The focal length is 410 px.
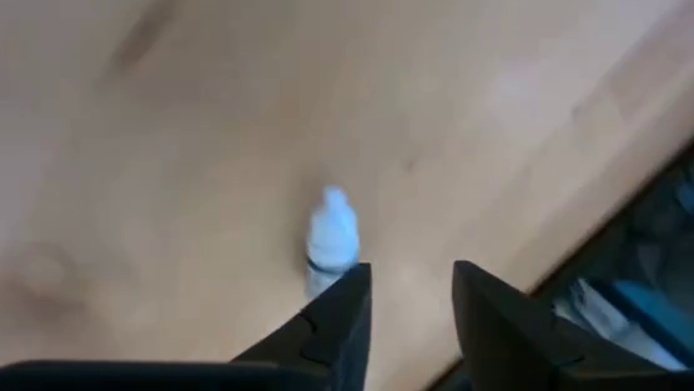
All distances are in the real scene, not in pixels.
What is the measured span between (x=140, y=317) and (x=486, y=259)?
0.518ft

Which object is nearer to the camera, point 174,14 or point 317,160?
point 174,14

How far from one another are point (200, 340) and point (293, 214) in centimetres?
6.4

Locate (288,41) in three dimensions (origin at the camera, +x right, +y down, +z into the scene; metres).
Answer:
(-0.015, -0.040, 0.108)

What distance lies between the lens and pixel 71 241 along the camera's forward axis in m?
0.114

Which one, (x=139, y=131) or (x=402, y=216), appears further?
(x=402, y=216)

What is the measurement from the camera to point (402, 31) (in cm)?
12.0

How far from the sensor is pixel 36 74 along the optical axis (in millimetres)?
91

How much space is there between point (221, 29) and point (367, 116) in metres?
0.050

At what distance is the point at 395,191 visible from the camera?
15.3 centimetres

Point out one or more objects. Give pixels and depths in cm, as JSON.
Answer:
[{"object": "tiny bottle", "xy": [331, 242], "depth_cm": 14.1}]

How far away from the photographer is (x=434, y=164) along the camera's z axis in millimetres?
154

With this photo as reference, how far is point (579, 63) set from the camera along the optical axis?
0.156m

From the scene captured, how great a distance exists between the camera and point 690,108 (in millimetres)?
209

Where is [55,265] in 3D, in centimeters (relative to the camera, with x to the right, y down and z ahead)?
(-8.2, 2.0, 11.6)

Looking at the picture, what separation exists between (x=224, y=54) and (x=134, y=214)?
5.2 centimetres

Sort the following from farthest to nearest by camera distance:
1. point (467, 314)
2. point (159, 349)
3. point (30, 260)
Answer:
point (159, 349)
point (30, 260)
point (467, 314)

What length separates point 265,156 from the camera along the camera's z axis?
0.124 m
